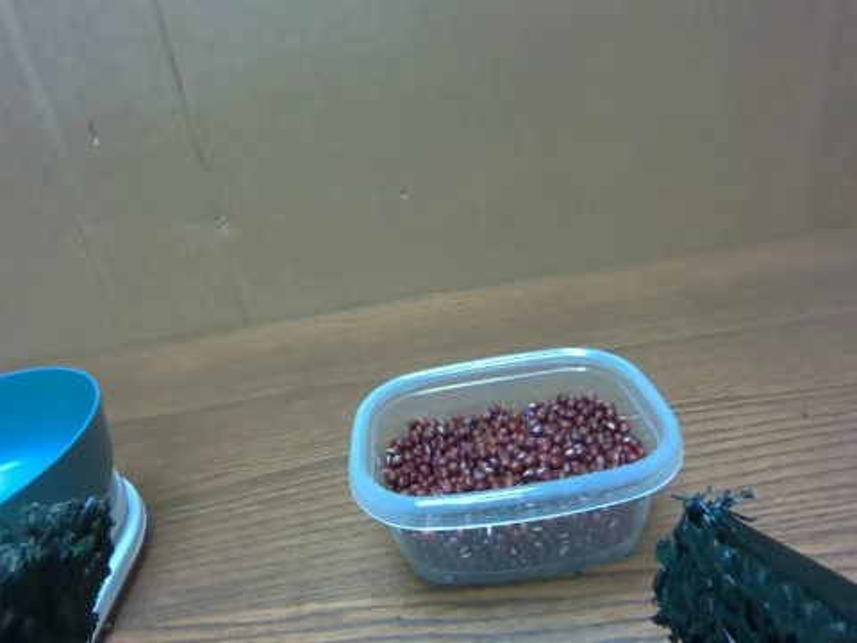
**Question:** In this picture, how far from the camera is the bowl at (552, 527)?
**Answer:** 26.4 cm.

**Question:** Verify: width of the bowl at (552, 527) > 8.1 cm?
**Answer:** Yes.

